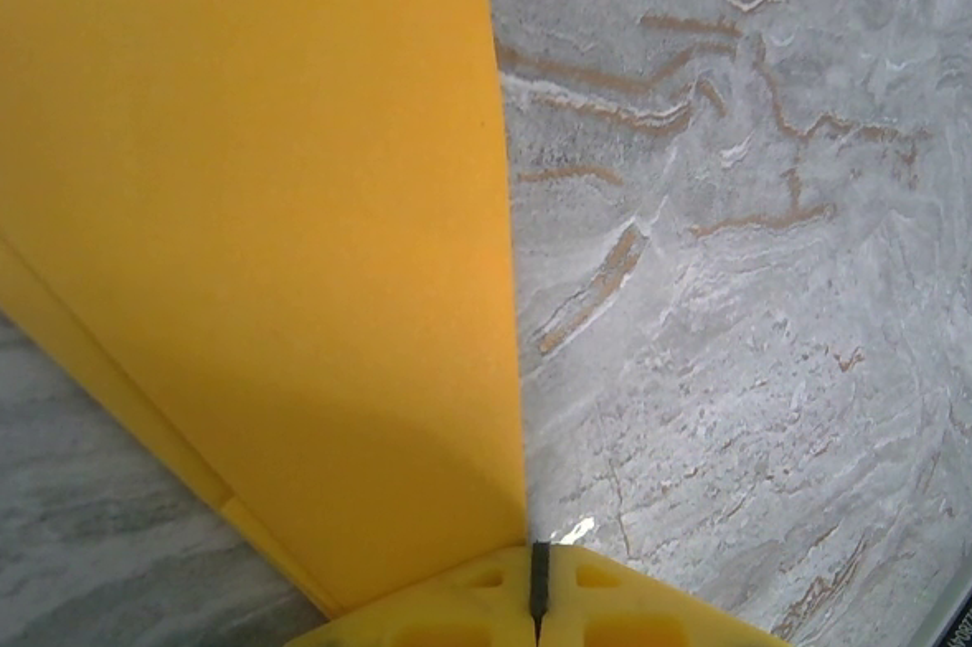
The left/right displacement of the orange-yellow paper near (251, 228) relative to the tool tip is 1.0 in to the left.
